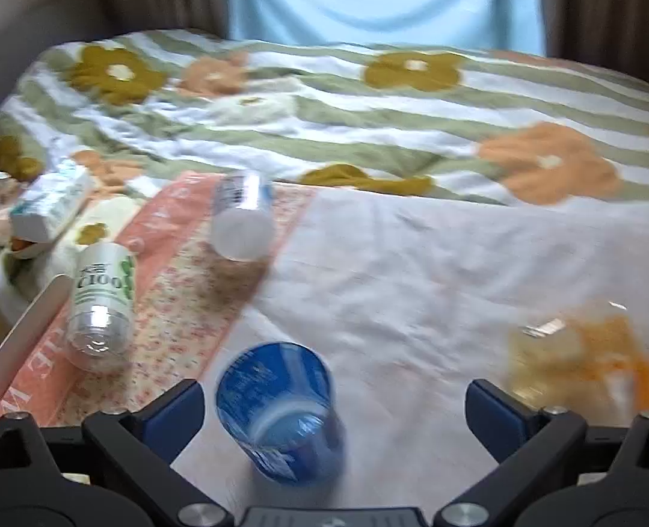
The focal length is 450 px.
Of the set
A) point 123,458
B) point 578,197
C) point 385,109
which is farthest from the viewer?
point 385,109

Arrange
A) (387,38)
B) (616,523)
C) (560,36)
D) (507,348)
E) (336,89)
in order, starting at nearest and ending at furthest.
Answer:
(616,523)
(507,348)
(336,89)
(560,36)
(387,38)

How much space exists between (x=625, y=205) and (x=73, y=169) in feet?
3.514

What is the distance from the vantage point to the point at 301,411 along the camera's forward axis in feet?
0.888

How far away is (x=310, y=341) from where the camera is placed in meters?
0.350

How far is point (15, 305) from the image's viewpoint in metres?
0.758

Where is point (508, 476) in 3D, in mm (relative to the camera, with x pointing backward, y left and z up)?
(-64, -30, -35)

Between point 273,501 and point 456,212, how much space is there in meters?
0.313

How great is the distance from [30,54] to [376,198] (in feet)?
4.669

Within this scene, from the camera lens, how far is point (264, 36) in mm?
1616

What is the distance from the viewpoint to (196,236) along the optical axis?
1.519ft

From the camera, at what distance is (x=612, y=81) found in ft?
3.261

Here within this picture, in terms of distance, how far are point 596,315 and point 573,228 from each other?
0.544ft

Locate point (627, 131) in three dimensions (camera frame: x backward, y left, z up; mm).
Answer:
(-815, -682, 308)

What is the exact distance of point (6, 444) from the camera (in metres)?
0.071

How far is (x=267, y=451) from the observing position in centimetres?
22.4

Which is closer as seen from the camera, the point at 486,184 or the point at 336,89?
the point at 486,184

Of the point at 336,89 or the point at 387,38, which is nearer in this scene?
the point at 336,89

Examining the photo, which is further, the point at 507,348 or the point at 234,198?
the point at 234,198

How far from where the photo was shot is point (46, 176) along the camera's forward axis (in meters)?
0.766

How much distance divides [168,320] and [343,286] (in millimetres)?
160

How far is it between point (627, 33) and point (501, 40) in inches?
18.22

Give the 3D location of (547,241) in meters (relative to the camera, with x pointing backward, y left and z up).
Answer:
(-0.390, -0.211, 0.023)
